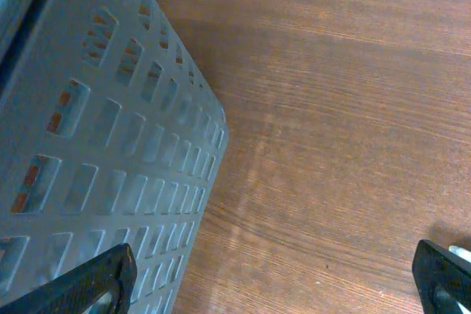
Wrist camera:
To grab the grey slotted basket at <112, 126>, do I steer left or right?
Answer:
left
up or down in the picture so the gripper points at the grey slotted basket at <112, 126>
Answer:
up
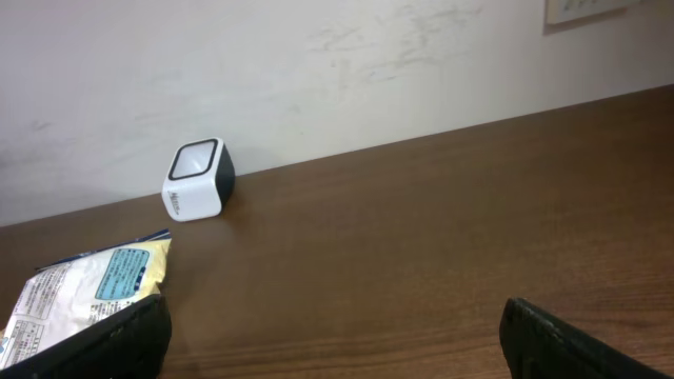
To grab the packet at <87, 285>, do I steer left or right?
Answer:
left
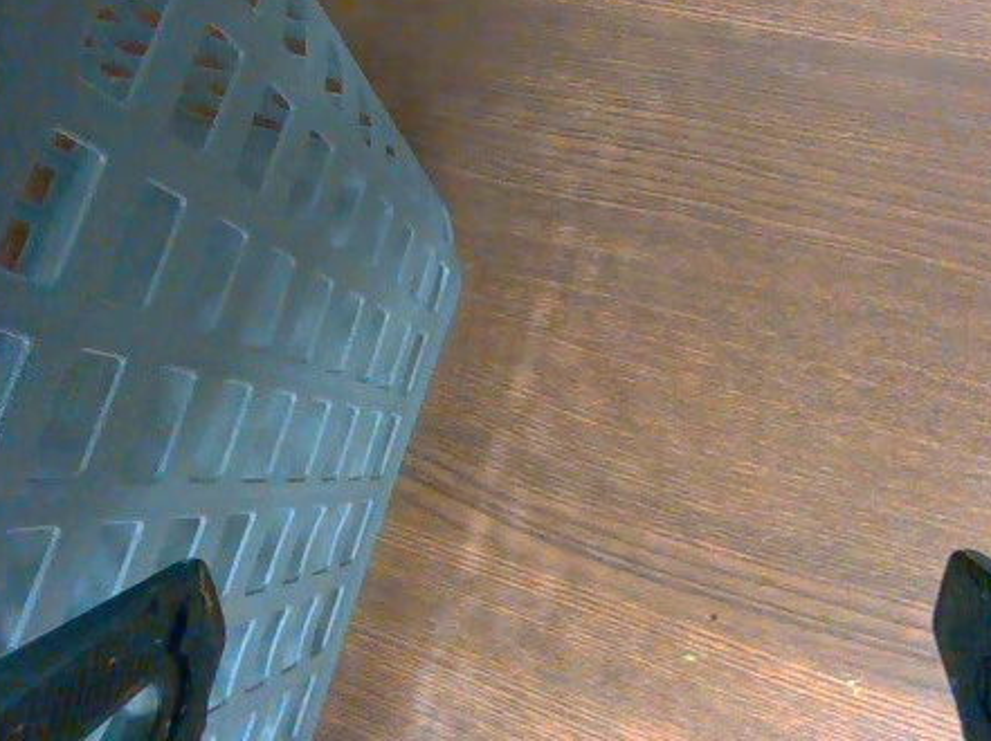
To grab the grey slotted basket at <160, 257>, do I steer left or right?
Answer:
left
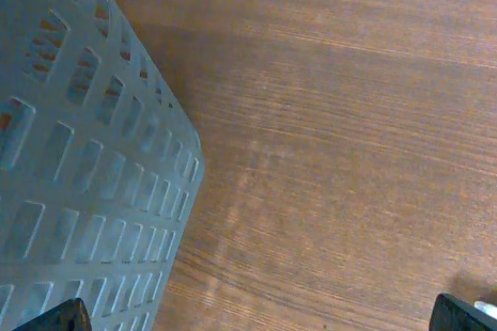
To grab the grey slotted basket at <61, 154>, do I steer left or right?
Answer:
left
